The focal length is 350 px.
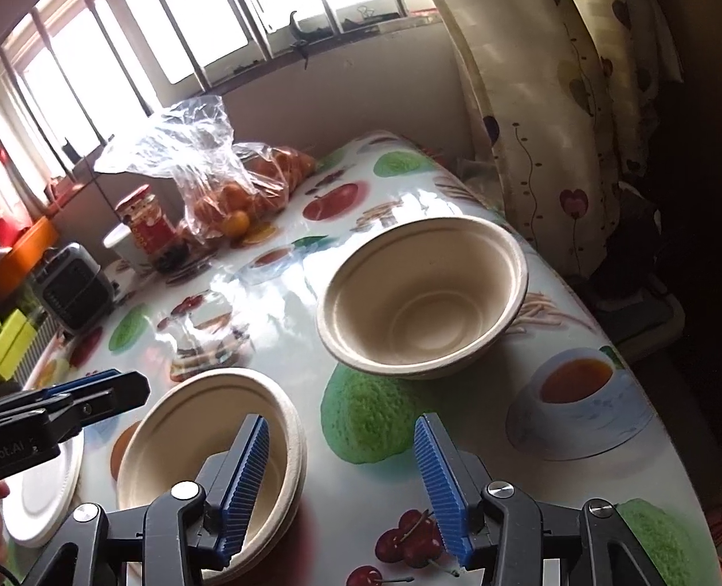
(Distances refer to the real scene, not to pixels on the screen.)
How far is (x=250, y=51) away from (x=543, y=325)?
0.74 m

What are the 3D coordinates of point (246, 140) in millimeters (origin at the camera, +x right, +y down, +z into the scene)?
(-224, -312, 635)

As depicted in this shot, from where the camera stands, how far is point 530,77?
35.0cm

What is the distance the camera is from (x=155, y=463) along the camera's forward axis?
18.0cm

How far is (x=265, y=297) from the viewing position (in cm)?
34.4

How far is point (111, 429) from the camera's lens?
10.64 inches

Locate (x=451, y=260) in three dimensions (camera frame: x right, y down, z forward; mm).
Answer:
(64, -24, 245)

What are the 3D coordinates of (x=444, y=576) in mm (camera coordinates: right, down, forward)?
(42, 131, 122)

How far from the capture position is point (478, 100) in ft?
1.37

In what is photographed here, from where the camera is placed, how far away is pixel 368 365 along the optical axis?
175mm

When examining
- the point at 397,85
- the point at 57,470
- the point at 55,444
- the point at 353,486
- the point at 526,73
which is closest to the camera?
the point at 55,444

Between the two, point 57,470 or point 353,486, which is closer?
point 353,486

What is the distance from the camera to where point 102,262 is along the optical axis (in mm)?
738

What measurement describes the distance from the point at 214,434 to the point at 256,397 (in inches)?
2.01

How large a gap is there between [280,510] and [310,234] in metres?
0.33

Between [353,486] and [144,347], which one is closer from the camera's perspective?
[353,486]

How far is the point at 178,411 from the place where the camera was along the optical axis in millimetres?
200

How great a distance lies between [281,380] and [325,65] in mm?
601

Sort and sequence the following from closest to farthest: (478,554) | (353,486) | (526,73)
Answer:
(478,554), (353,486), (526,73)

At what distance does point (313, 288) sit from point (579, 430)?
0.25 metres

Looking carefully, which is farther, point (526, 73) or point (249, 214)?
point (249, 214)

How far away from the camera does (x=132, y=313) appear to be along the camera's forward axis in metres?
0.43
